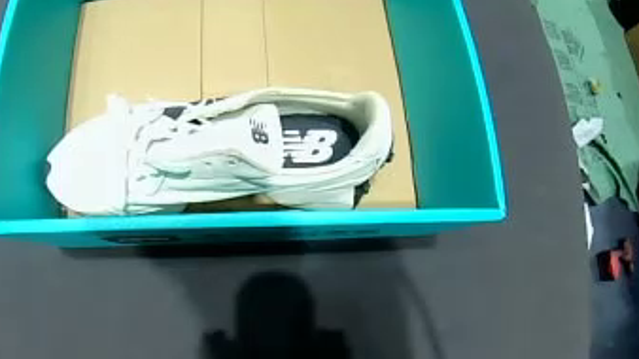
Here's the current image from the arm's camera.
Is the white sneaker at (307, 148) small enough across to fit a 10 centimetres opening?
Yep.

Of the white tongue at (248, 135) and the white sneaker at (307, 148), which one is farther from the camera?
Farther: the white sneaker

